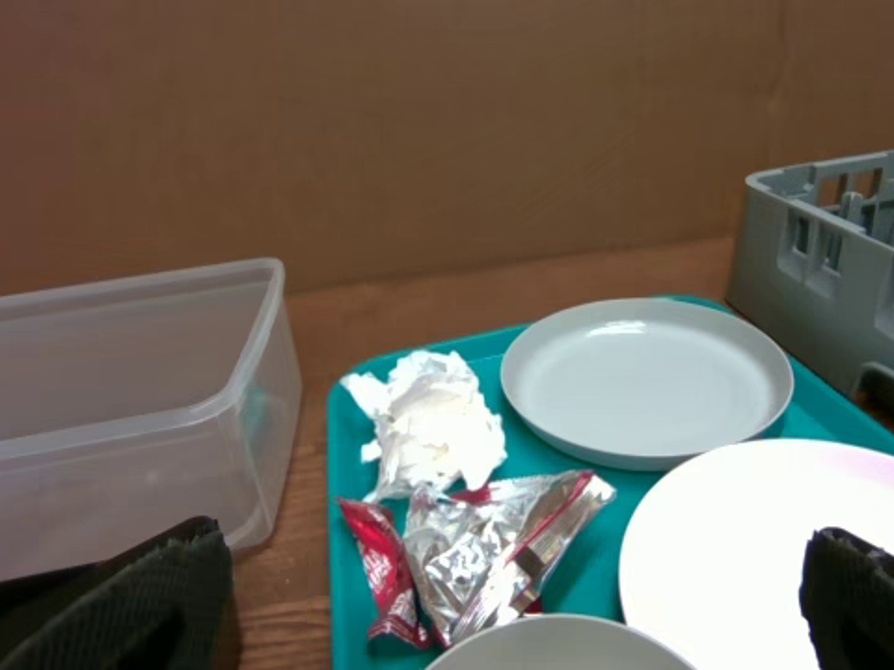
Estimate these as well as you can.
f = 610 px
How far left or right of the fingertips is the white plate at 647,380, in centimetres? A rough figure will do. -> 9 centimetres to the right.
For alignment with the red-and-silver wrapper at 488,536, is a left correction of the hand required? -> yes
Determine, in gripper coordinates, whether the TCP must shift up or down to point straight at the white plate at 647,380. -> Shift down.
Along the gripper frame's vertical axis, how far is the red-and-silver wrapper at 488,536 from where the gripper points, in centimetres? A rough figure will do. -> It's 13 centimetres down.
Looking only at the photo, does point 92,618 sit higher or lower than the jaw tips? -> Point 92,618 is lower in the photo.
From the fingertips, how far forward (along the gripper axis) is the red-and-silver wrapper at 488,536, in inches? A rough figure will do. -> Around 5 inches to go.
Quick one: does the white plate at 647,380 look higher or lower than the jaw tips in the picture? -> In the picture, the white plate at 647,380 appears higher than the jaw tips.
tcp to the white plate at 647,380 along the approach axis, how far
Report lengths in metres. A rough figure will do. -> About 0.29 metres along the axis.
